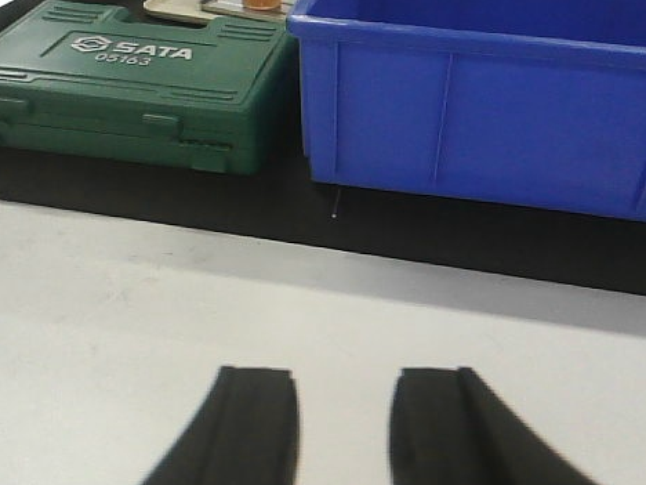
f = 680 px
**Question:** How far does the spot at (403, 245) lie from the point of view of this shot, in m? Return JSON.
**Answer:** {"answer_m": 0.666}

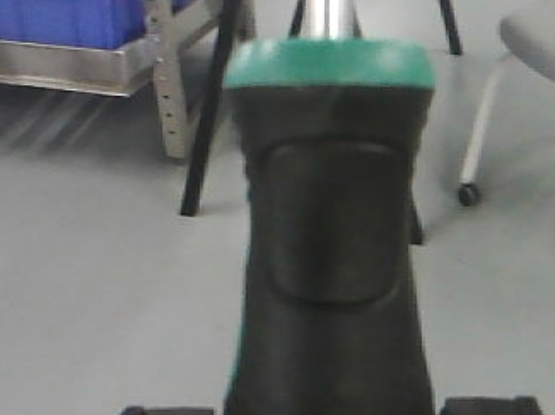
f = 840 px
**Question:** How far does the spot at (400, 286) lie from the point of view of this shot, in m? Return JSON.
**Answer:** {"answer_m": 0.097}

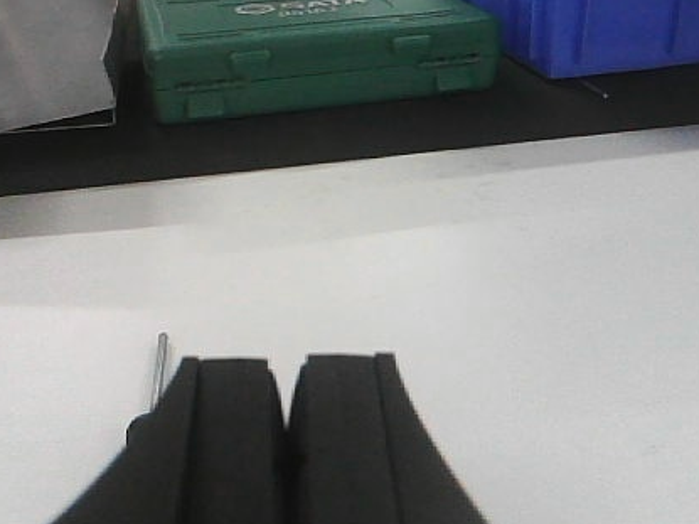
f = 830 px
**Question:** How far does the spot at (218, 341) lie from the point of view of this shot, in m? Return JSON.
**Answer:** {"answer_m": 0.521}

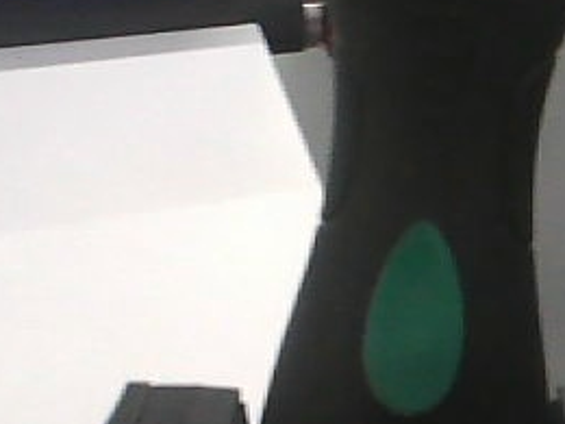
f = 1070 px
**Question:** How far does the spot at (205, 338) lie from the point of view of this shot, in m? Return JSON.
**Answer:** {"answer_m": 0.735}

